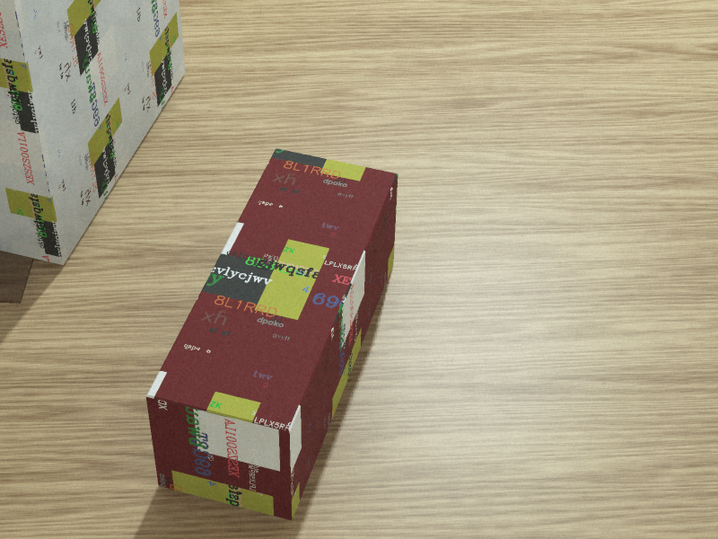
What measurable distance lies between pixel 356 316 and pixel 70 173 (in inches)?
7.57

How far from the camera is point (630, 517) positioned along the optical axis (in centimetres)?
71.8

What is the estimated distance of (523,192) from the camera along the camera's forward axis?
89.1 cm

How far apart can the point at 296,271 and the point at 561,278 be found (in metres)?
0.185

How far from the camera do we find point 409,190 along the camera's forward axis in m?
0.890

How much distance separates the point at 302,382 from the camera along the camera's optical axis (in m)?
0.681

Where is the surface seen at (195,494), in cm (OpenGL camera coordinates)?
(-8.4, -11.5, -72.1)

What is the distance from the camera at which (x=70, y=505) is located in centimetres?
71.7

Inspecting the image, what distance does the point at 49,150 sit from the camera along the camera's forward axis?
781 millimetres

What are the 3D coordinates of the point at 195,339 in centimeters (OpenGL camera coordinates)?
(-8.2, -3.5, -70.0)

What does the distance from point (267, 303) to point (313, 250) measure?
45mm

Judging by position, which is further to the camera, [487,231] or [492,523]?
[487,231]

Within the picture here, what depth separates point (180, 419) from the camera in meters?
0.679

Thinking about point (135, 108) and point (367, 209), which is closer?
point (367, 209)

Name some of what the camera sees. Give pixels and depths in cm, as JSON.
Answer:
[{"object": "box", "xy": [275, 335], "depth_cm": 70.2}]

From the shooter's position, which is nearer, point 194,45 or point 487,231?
point 487,231

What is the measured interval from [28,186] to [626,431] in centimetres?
36.0

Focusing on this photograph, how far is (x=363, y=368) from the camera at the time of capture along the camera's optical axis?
78.5cm
